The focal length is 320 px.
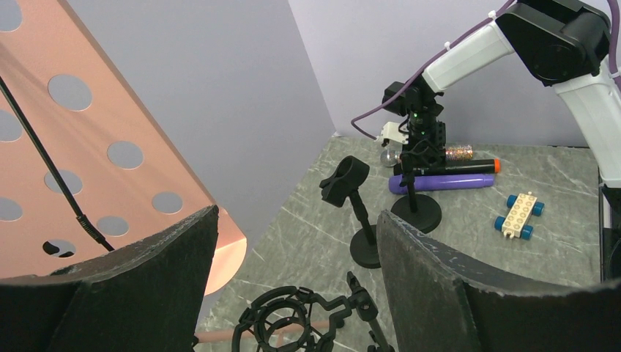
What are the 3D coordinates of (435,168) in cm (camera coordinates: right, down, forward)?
(31.1, -2.4, 78.1)

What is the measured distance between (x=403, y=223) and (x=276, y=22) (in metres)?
0.843

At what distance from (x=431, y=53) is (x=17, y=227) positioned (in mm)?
825

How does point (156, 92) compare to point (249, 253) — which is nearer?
point (156, 92)

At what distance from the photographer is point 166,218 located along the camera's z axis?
22.6 cm

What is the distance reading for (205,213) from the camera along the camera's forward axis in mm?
133

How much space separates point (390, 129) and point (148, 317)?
0.767 meters

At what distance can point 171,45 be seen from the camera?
2.027ft

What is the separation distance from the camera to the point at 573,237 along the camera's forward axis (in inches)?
22.86

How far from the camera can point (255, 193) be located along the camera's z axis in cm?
84.7

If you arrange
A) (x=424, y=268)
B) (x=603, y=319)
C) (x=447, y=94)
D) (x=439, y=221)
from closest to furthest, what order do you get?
(x=603, y=319) < (x=424, y=268) < (x=439, y=221) < (x=447, y=94)

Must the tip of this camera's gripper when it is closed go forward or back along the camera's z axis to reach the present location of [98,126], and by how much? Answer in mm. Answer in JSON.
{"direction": "forward", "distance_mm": 30}

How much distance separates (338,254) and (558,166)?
1.747ft

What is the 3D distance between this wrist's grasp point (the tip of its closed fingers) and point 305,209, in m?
0.743

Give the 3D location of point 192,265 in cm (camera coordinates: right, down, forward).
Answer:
(-4.4, 3.3, 11.8)

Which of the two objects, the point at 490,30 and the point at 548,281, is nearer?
the point at 490,30

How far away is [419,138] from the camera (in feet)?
2.204

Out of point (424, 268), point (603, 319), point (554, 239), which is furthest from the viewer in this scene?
point (554, 239)

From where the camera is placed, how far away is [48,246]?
0.220 m

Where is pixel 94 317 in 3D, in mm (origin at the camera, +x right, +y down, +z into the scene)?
(-45, 29, 65)

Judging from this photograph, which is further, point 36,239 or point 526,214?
point 526,214

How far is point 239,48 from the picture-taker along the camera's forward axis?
74.9 cm

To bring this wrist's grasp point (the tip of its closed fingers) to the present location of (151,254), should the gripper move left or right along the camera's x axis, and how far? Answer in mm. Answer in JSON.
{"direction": "left", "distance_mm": 39}

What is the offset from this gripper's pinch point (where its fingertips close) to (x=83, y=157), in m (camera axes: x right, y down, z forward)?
(-0.130, -0.030, 0.039)

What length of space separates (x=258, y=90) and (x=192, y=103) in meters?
0.198

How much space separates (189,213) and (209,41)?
1.872 ft

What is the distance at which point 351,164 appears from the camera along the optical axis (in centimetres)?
55.3
